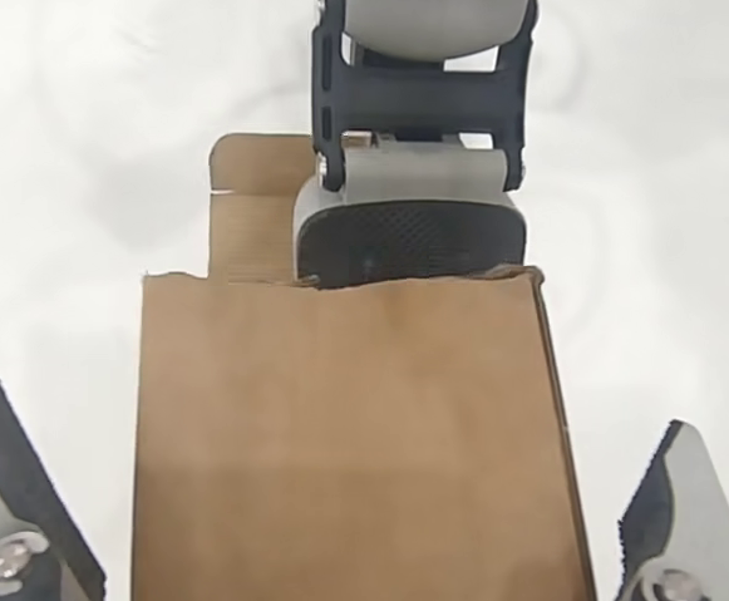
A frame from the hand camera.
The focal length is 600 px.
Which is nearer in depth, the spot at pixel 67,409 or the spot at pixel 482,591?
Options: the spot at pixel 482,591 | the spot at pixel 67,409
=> the spot at pixel 482,591
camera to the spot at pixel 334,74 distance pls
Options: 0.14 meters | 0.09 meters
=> 0.14 meters
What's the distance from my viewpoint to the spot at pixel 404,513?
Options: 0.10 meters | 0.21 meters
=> 0.10 meters
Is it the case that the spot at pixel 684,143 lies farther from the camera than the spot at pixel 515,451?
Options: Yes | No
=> Yes
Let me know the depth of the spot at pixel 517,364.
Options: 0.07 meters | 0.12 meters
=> 0.12 meters
